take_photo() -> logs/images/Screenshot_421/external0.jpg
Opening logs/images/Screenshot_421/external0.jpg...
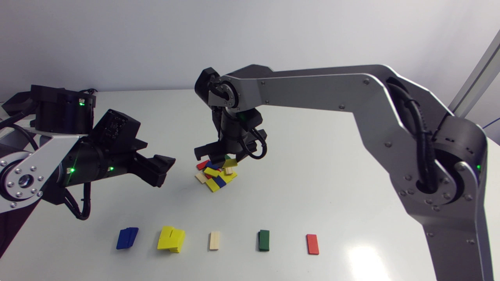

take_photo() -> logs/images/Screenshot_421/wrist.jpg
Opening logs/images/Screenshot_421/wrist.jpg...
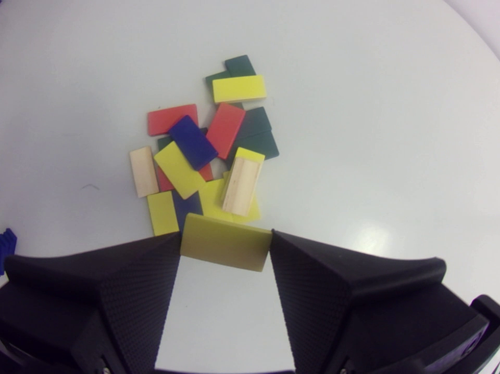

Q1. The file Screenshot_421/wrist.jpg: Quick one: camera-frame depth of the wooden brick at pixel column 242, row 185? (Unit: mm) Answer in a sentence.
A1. Relative to the camera, the wooden brick at pixel column 242, row 185 sits at a depth of 170 mm.

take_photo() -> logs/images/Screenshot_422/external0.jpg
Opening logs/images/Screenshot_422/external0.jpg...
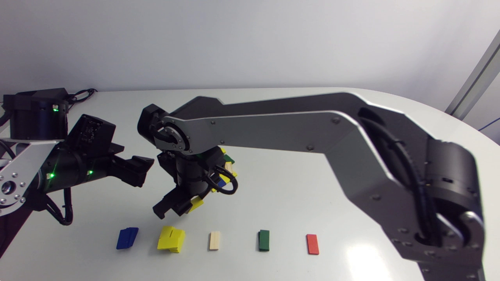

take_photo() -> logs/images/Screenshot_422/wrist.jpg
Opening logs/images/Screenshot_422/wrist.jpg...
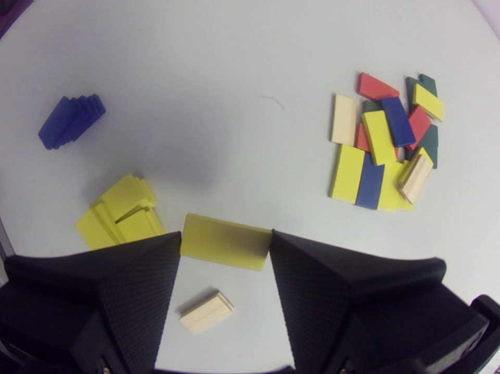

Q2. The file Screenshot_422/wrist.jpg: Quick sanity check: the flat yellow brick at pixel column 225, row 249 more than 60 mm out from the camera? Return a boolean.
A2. True

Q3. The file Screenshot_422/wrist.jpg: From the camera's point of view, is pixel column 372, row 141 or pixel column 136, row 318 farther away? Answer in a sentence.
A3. Of the two, pixel column 136, row 318 and pixel column 372, row 141, the farther is pixel column 372, row 141.

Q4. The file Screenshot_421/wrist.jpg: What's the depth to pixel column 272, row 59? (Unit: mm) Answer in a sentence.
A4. Looking through the camera, pixel column 272, row 59 is about 194 mm away.

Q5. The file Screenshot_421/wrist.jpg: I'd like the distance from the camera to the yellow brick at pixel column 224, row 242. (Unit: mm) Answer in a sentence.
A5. Along the camera's viewing axis, the yellow brick at pixel column 224, row 242 is 134 mm out.

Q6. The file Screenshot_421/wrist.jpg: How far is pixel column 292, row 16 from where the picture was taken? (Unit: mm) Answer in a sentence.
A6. From the lens, pixel column 292, row 16 is about 198 mm away.

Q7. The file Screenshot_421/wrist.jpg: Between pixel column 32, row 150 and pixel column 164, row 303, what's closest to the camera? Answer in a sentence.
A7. Of pixel column 164, row 303 and pixel column 32, row 150, the one nearer the lens is pixel column 164, row 303.

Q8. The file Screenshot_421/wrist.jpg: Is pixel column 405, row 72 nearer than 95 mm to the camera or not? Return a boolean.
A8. False

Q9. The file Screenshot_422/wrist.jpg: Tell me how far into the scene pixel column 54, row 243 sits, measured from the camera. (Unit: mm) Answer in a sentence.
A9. Looking through the camera, pixel column 54, row 243 is about 165 mm away.

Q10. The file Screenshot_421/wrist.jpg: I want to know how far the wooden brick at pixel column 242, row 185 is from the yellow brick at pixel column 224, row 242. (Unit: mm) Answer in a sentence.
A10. In the real scene, the wooden brick at pixel column 242, row 185 and the yellow brick at pixel column 224, row 242 are separated by 50 mm, point to point.

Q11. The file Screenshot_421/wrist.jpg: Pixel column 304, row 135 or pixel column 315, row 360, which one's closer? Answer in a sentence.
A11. Between pixel column 315, row 360 and pixel column 304, row 135, the one more in the foreground is pixel column 315, row 360.

